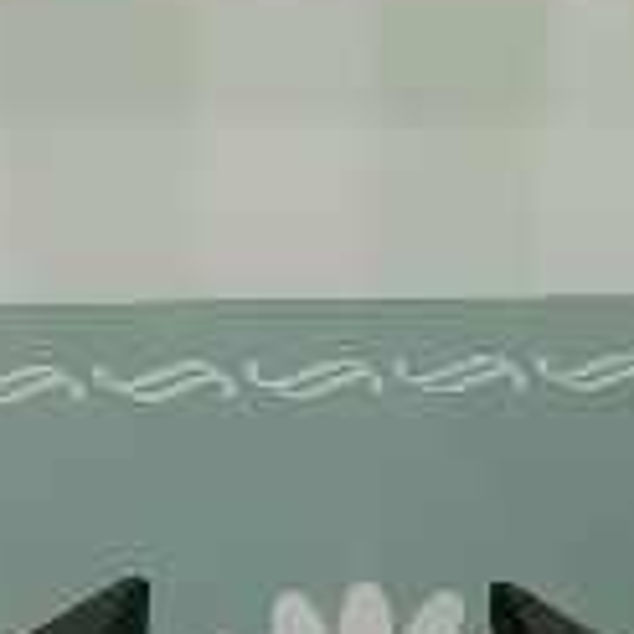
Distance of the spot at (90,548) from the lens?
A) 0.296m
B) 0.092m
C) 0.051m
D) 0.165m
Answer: A
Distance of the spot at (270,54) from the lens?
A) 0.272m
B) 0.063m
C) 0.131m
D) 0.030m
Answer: A
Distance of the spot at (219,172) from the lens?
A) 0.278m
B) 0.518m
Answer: A
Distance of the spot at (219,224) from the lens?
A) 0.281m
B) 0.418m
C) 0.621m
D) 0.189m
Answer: A
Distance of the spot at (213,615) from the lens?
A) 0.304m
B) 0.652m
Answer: A
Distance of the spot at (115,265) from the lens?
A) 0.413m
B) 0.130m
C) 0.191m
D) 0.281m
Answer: D
